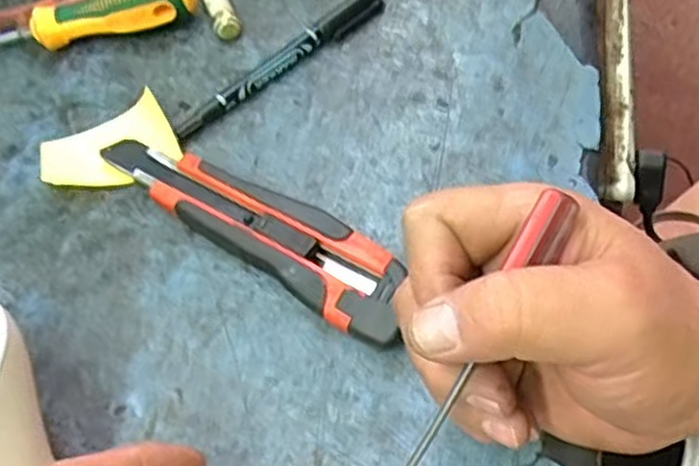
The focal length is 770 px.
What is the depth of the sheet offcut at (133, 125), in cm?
38.2
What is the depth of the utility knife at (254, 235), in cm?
35.3
